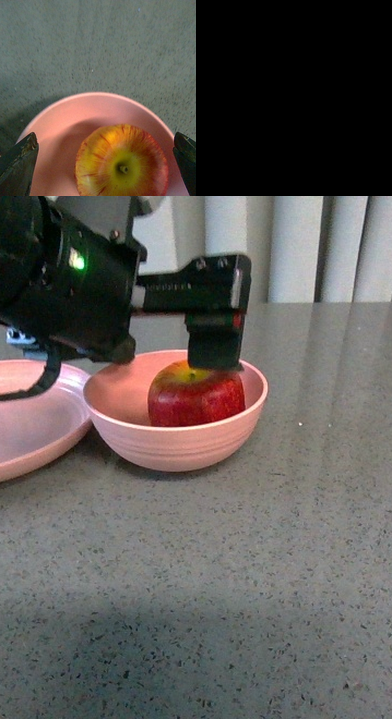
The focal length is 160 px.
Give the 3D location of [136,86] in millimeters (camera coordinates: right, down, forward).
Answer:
(53, -16, 232)

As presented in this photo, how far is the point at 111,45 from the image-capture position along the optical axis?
26.5 cm

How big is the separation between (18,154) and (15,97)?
134 millimetres

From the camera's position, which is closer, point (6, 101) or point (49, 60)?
point (6, 101)

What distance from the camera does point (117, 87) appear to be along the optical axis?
22.5 cm

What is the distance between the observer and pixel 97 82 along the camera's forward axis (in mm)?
223

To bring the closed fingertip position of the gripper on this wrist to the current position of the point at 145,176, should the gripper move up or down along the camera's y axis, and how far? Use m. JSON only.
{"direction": "down", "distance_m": 0.030}

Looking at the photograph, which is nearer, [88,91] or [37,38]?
[88,91]

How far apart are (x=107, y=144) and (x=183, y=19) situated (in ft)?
1.099

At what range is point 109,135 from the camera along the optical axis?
11.8cm

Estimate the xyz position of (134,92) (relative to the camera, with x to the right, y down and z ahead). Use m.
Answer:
(0.050, -0.007, 0.226)

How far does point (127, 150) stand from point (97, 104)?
0.051 m

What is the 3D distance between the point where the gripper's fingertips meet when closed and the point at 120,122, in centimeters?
6.4

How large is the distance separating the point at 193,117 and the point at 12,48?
269mm

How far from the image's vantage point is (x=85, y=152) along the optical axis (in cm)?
11.5

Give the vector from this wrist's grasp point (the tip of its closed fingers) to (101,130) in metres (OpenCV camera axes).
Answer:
(0.000, 0.001, 0.022)

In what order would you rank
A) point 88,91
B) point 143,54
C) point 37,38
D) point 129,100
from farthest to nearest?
point 143,54, point 37,38, point 88,91, point 129,100

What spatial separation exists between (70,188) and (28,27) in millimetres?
238

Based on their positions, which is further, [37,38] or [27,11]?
[27,11]

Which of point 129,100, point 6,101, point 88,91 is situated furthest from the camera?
point 88,91

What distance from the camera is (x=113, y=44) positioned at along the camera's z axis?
0.266 metres

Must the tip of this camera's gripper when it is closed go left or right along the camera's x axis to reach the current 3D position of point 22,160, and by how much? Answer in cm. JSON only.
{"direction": "left", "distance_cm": 4.0}

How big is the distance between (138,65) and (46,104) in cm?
14.8

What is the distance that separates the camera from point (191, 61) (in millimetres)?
278

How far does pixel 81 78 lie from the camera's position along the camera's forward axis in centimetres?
22.2

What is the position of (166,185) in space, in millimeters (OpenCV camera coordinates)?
(46, 59, 111)

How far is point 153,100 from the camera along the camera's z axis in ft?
0.737
